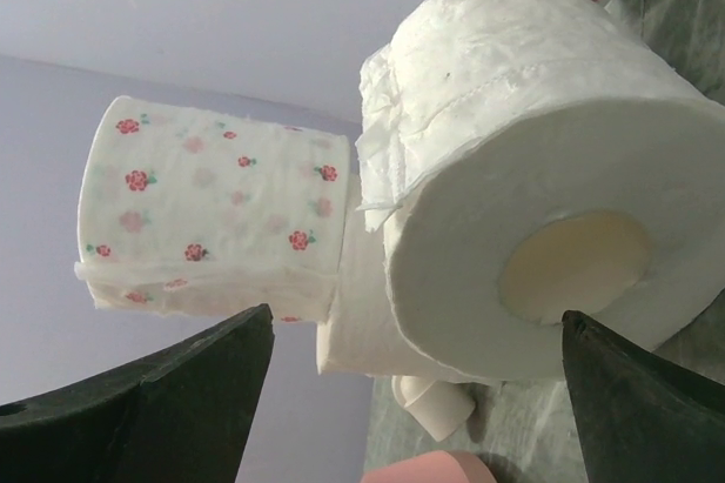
If the plain white roll located at column 572, row 210 were put where the flowered roll located at column 214, row 210 is and the flowered roll located at column 214, row 210 where the plain white roll located at column 572, row 210 is, would the flowered roll located at column 214, row 210 be moving toward the camera? -> yes
Suppose a leash fixed at the camera lets a toy go as far as the flowered roll located at column 214, row 210 at most. Could the toy get to the plain white roll located at column 572, row 210? -> yes
In standard pixel coordinates, does the plain white roll located at column 572, row 210 have a smaller x-coordinate than the flowered roll located at column 214, row 210? -> no
If the image were rotated by 180 degrees, would the flowered roll located at column 214, row 210 lie to the right or left of the plain white roll located at column 572, row 210? -> right
